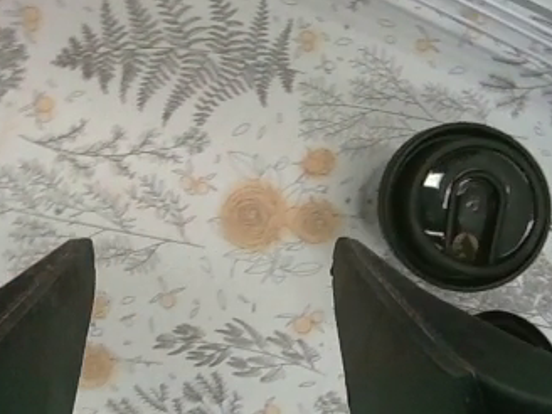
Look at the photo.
### how far away is the spot at (x=317, y=199) from the takeout coffee at pixel (x=463, y=206)
Report lengths in centimeters. Roughly is fine. Return JSON.
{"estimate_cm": 12}

### Kindly provide the distance between the spot at (x=106, y=280) and the spot at (x=111, y=398). Report lengths in centimeters. Roughly is fine. Return JSON.
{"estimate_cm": 8}

### How distant is the spot at (x=135, y=95) from the spot at (x=162, y=110) in centimeters? Roughly is fine. Return JSON.
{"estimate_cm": 2}

### How far back from the lens is the takeout coffee at pixel (x=463, y=206) in centimeters? Roughly is fine. Return JSON.
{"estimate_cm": 34}

### Is it the spot at (x=525, y=379) or the spot at (x=111, y=398) that's closer to the camera? Return JSON.
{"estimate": "spot at (x=525, y=379)"}

### Give me the direct distance from the spot at (x=525, y=379) to the spot at (x=118, y=184). Report lengths in centimeters. Roughly is fine. Return JSON.
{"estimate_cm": 37}

### Along the viewing direction, how far away is the spot at (x=162, y=110) in centimeters? Roughly is fine. Return JSON.
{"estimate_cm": 43}

